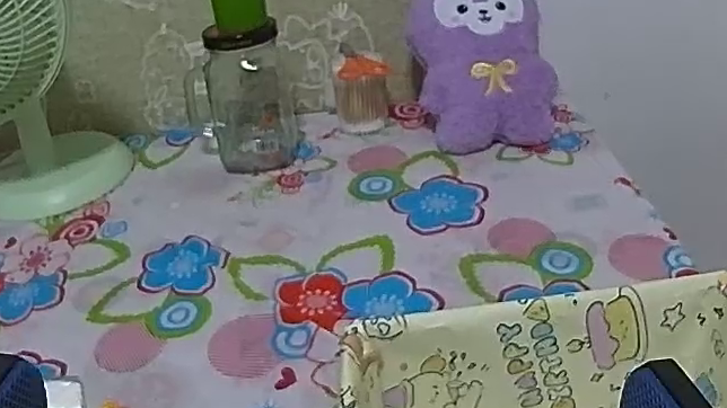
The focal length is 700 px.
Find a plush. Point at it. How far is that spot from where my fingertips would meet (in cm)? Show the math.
Where the fingertips would meet: at (337, 357), depth: about 12.9 cm
Plush: at (472, 21), depth: about 65.7 cm
Forward = object depth - fingertip depth = 65.7 - 12.9 = 52.8 cm
Right of the fingertips: about 13.5 cm
Down from the fingertips: about -17.7 cm
Distance = sqrt(forward^2 + right^2 + down^2) = sqrt(52.8^2 + 13.5^2 + (-17.7)^2) = 57.3 cm
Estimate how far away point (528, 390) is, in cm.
31.9
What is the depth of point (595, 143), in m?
0.653
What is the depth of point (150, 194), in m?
0.665
